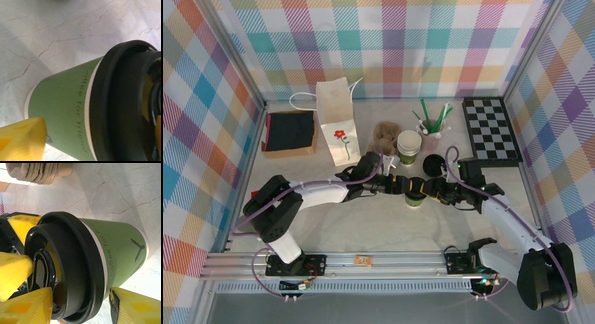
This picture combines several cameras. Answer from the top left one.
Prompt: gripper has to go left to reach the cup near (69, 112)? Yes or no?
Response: yes

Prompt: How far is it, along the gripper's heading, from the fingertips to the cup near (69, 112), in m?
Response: 0.015

